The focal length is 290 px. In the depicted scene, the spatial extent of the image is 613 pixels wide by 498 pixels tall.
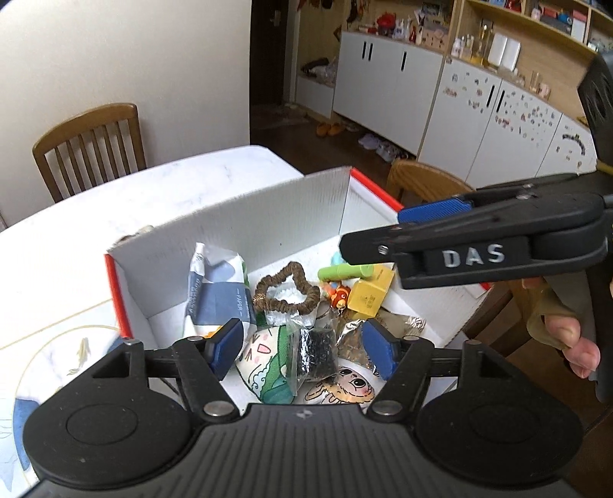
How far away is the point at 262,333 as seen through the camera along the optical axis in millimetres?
248

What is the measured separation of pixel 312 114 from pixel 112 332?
2.840m

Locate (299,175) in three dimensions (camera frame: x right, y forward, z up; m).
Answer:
(-0.007, 0.503, 0.145)

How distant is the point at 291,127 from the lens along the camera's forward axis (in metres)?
2.493

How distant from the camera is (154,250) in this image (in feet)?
0.785

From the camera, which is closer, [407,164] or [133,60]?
[407,164]

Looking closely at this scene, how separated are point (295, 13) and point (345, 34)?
2.384ft

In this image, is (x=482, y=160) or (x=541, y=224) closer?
(x=541, y=224)

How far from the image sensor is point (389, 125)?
1959mm

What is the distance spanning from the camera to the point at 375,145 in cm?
221.5

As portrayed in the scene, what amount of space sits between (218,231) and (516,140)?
170.0 cm

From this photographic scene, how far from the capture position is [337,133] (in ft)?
8.055

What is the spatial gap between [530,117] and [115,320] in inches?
72.71

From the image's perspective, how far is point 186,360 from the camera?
0.083 m

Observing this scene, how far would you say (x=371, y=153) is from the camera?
7.384ft

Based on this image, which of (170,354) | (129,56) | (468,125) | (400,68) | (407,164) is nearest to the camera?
(170,354)

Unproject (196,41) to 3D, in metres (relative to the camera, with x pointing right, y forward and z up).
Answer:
(-0.423, 0.845, 0.850)

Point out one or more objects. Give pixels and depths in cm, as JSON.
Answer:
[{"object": "box", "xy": [245, 226], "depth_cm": 29.2}]
